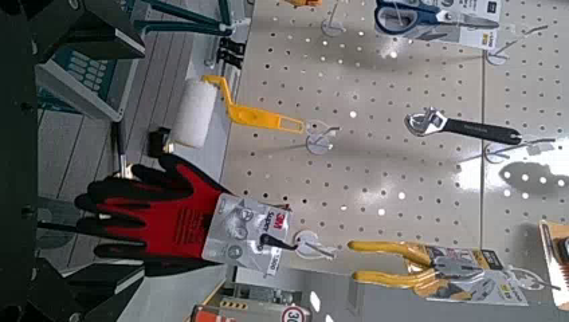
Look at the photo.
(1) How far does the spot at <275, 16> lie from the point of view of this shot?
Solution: About 480 millimeters.
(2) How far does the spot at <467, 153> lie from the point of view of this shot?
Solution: About 454 millimeters.
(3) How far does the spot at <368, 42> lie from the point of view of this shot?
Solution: About 480 millimeters.
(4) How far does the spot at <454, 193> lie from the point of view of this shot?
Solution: About 440 millimeters.
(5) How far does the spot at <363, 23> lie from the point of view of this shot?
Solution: About 487 millimeters.
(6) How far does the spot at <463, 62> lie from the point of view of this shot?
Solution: About 484 millimeters.
